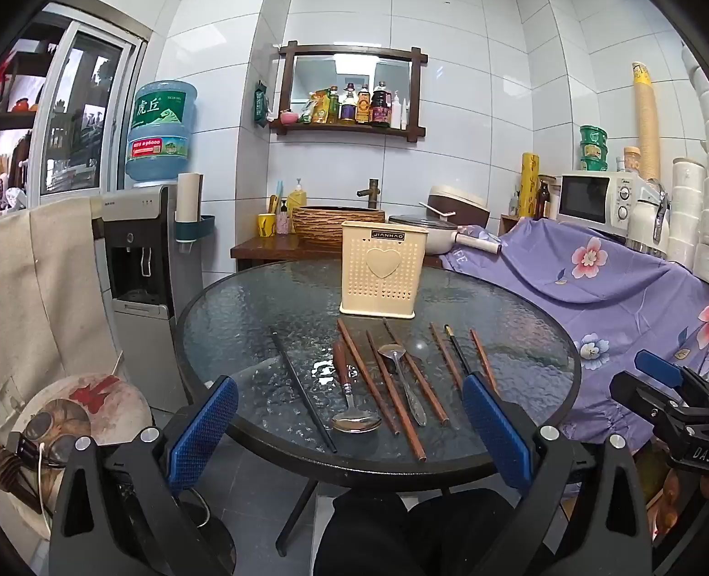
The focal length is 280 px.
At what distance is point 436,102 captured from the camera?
1.211 meters

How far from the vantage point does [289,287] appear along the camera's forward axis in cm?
60.9

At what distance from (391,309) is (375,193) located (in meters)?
0.945

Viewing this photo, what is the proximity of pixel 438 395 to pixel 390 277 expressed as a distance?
0.748ft

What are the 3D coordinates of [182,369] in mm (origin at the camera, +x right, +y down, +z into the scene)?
(-216, 102, 292)

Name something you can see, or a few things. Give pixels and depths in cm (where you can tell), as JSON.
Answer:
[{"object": "wall shelf", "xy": [351, 128], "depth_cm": 120.7}, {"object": "cream utensil holder", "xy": [382, 274], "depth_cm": 46.6}, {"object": "round glass table", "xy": [242, 308]}]

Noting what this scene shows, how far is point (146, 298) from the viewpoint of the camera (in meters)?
0.826

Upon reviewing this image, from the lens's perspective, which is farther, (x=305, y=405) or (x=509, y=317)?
(x=509, y=317)

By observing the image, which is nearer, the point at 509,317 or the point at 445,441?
the point at 445,441

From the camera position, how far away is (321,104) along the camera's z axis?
45.08 inches

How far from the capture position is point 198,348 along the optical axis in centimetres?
34.3

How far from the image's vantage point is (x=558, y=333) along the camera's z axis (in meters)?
0.455

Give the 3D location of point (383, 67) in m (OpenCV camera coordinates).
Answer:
(0.159, -1.184, 1.150)

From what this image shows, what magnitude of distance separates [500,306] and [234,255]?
0.906m

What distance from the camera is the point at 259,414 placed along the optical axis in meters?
0.245

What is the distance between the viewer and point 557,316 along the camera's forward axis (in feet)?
2.391

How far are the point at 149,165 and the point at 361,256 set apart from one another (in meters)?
0.861

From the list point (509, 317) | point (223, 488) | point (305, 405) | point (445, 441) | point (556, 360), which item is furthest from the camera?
point (223, 488)
